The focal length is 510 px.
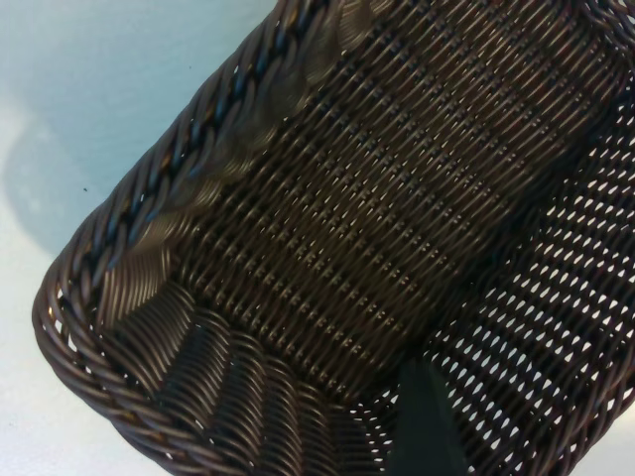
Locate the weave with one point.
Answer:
[327,227]

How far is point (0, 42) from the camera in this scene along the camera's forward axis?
17.6 cm
